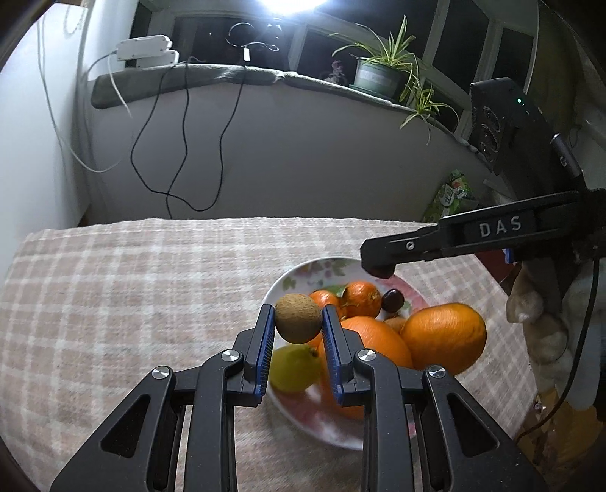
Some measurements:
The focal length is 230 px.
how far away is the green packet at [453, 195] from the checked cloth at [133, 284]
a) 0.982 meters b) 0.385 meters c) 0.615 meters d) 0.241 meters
a) 0.982 meters
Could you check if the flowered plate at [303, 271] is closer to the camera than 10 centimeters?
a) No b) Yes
a) No
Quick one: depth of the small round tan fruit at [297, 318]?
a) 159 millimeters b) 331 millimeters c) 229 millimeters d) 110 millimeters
d) 110 millimeters
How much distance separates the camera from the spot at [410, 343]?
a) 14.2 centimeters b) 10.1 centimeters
a) 14.2 centimeters
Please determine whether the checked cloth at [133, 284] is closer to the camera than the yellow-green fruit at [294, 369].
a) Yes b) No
b) No
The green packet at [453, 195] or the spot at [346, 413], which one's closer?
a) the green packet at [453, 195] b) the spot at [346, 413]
b) the spot at [346, 413]
